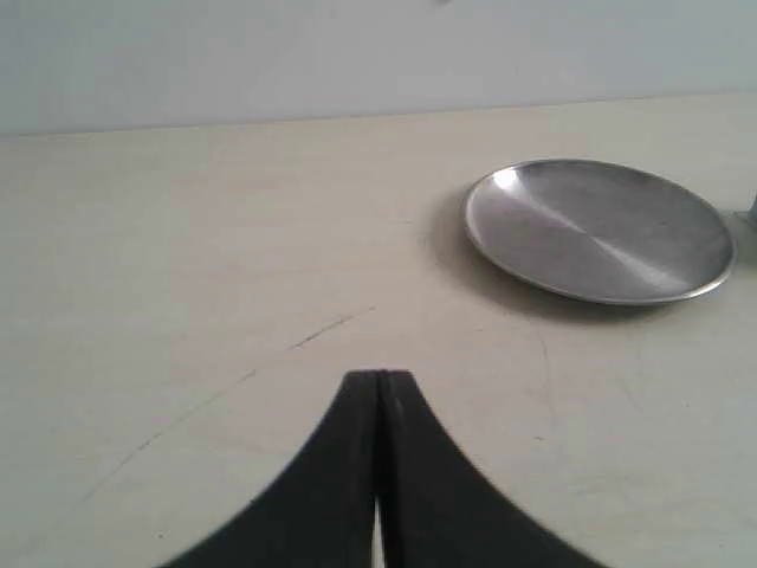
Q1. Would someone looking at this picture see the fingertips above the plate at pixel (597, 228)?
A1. no

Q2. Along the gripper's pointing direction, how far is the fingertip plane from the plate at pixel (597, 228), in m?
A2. 0.345 m

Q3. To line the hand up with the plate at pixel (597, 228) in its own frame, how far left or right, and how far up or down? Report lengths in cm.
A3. 17.5 cm to the right, 7.0 cm down

